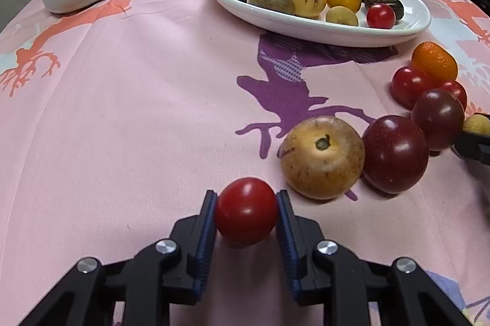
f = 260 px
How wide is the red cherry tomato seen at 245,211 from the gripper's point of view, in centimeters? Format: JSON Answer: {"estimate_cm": 2.8}
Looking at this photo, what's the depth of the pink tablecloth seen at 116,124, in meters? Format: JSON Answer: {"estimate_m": 0.157}
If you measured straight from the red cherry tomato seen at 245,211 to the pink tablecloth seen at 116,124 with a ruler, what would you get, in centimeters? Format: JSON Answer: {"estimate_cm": 10.7}
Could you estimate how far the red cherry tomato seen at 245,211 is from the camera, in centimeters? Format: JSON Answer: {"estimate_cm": 10.0}
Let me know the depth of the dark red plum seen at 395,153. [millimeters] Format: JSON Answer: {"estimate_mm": 111}
